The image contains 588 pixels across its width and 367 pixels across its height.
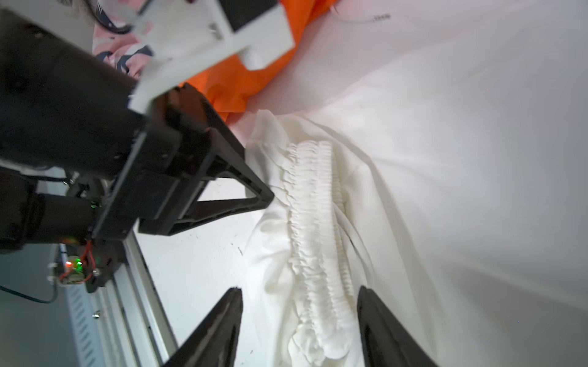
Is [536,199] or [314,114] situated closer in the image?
[536,199]

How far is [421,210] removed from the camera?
0.554 feet

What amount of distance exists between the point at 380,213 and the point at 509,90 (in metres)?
0.139

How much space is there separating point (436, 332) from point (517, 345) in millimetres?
45

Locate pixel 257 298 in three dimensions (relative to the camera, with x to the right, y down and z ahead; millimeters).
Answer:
(-27, 77, 147)

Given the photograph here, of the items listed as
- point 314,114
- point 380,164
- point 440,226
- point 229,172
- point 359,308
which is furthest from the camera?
point 314,114

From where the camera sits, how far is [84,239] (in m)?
0.297

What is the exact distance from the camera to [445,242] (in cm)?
15.9

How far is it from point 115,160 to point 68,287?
1.178 ft

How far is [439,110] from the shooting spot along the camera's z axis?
181 mm

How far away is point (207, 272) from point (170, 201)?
0.147 metres

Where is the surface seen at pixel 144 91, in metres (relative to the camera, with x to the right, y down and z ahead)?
(-0.070, -0.039, 0.095)

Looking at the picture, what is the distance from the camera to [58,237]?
0.931ft

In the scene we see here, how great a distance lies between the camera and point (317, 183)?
0.159m

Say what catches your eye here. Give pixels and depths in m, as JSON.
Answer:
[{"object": "elastic waistband", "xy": [315, 222], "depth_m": 0.153}]

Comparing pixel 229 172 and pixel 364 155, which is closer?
pixel 229 172

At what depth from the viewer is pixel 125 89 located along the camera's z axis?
98 millimetres

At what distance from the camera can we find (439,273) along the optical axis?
0.512 feet
